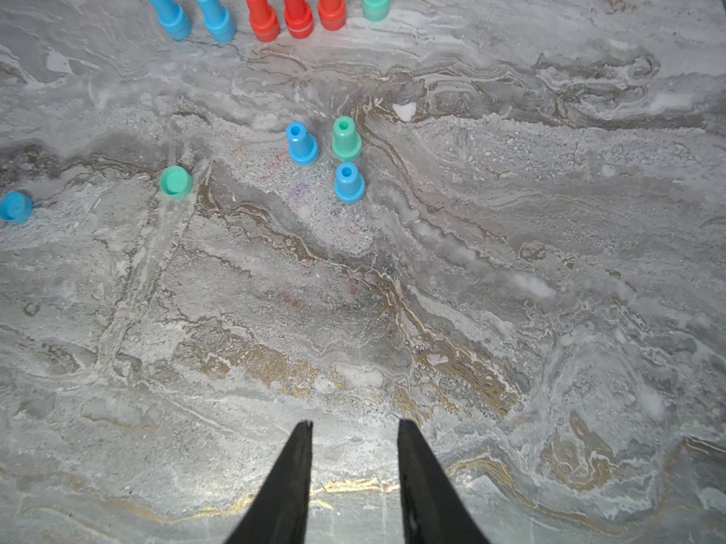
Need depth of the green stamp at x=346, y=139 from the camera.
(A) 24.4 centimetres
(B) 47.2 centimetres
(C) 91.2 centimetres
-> (A)
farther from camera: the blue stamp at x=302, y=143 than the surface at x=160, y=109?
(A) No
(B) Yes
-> (A)
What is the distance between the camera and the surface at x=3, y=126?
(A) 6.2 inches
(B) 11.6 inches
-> (B)
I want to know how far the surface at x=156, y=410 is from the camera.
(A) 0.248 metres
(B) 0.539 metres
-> (A)
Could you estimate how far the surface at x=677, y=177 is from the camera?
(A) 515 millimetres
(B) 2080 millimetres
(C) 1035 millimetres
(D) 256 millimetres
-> (D)
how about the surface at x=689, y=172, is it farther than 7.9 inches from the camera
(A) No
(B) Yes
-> (B)
